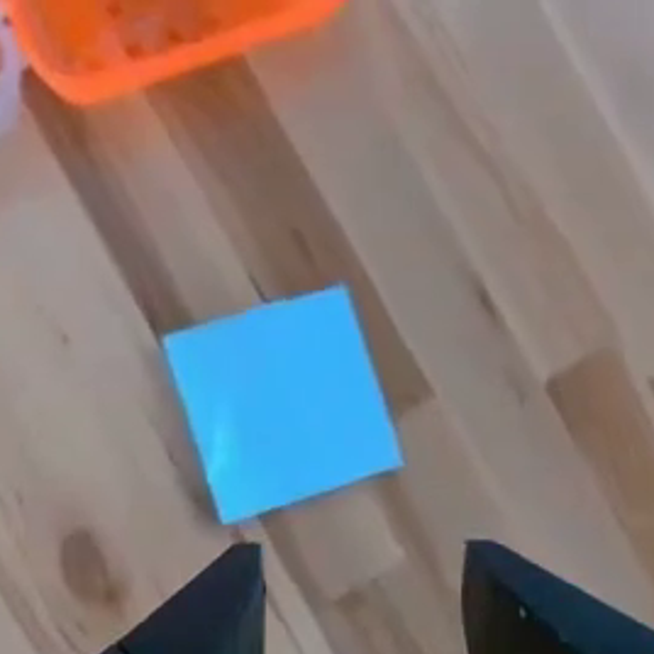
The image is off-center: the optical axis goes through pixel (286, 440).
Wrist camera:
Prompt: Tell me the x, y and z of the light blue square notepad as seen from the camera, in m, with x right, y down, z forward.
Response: (-0.010, -0.029, 0.308)

